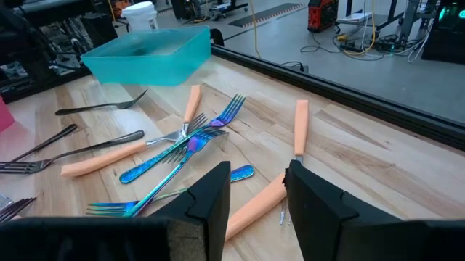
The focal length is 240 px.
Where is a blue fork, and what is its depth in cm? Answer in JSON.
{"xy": [219, 122], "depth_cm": 35.0}
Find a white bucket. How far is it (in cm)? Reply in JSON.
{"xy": [139, 13], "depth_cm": 332.5}
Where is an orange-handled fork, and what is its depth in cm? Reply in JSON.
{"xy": [73, 170], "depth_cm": 30.2}
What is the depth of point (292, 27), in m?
3.681
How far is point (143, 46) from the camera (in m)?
0.663
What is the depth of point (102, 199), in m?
0.272
